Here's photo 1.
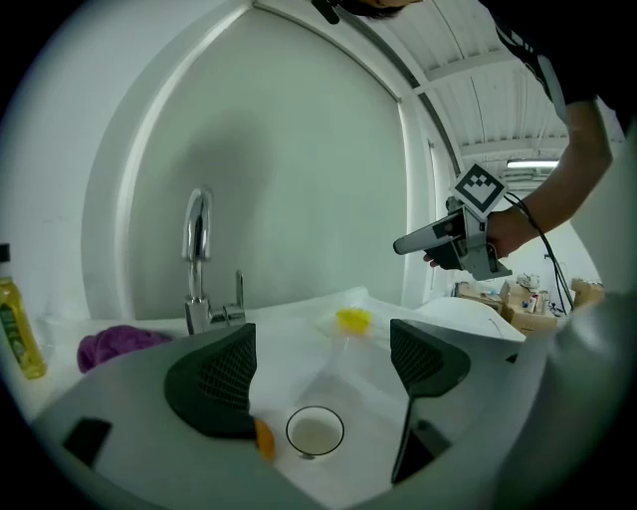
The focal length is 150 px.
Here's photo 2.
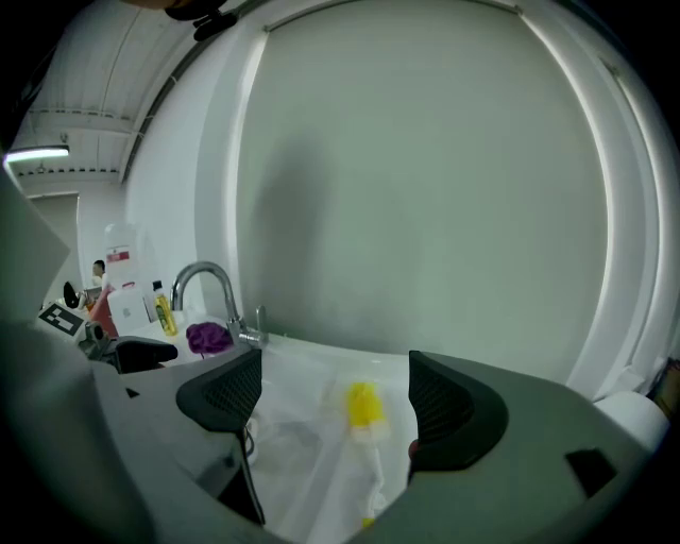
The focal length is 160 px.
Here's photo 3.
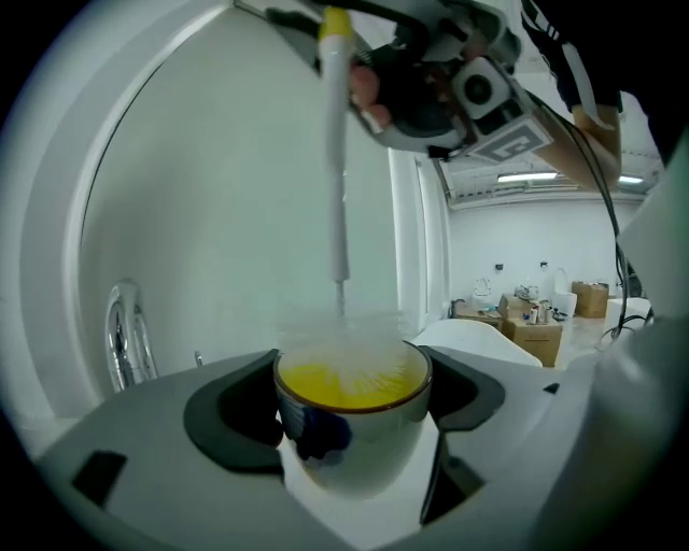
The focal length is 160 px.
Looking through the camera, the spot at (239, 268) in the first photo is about 40.7cm away.
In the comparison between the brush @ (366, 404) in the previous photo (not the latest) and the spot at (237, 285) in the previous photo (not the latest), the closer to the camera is the brush @ (366, 404) in the previous photo (not the latest).
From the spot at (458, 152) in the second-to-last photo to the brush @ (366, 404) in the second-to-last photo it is 58.5cm.
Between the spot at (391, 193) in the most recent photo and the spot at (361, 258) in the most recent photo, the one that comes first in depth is the spot at (361, 258) in the most recent photo.
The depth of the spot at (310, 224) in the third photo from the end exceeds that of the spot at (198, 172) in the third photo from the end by 22.9cm.
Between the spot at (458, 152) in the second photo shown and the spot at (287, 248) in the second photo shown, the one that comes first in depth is the spot at (458, 152) in the second photo shown.
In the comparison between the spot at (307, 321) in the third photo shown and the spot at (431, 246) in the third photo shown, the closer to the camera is the spot at (307, 321) in the third photo shown.
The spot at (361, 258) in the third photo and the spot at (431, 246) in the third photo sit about 161.7cm from each other.
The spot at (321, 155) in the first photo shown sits 55.9cm from the camera.
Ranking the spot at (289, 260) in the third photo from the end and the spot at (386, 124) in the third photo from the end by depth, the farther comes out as the spot at (386, 124) in the third photo from the end.
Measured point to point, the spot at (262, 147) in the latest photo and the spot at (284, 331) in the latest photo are 61.0cm apart.
